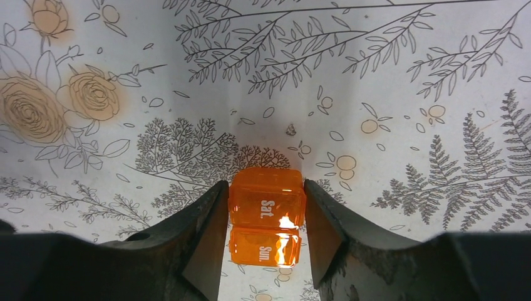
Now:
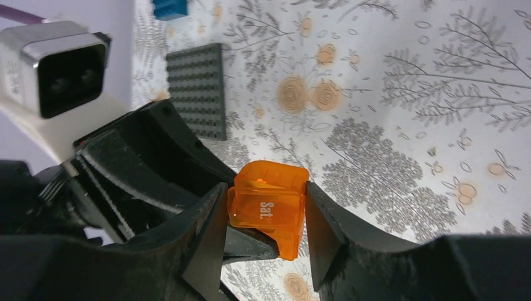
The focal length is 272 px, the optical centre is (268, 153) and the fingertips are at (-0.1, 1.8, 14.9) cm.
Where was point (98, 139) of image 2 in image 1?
out of view
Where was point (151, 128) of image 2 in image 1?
out of view
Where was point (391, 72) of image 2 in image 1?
[185, 24]
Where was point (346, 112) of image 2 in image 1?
[144, 112]
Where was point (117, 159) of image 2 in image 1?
out of view
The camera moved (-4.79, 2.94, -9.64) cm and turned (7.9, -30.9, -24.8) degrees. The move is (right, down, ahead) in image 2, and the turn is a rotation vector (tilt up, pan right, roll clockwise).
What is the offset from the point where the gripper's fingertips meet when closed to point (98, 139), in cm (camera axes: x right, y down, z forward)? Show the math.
Match in image 1: out of view, so can't triangulate
Depth ≈ 14.5 cm
Right of the camera = (x - centre x) * depth / focal length = (98 - 268) * 14.5 / 272 = -9.1 cm
Down from the camera = (y - centre y) * depth / focal length = (139 - 153) * 14.5 / 272 = -0.7 cm
Offset = (right, down, depth) - fingertips = (-9.1, -0.7, 14.5) - (-0.1, 1.8, 14.9) = (-9.0, -2.5, -0.4) cm
Between the fingers? no
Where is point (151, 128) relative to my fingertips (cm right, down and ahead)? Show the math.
Match in image 1: out of view, so can't triangulate
Depth ≈ 18.3 cm
Right of the camera = (x - centre x) * depth / focal length = (151 - 268) * 18.3 / 272 = -7.9 cm
Down from the camera = (y - centre y) * depth / focal length = (128 - 153) * 18.3 / 272 = -1.7 cm
Offset = (right, down, depth) - fingertips = (-7.9, -1.7, 18.3) - (-0.1, 1.8, 14.9) = (-7.8, -3.5, 3.4) cm
Between the fingers? no
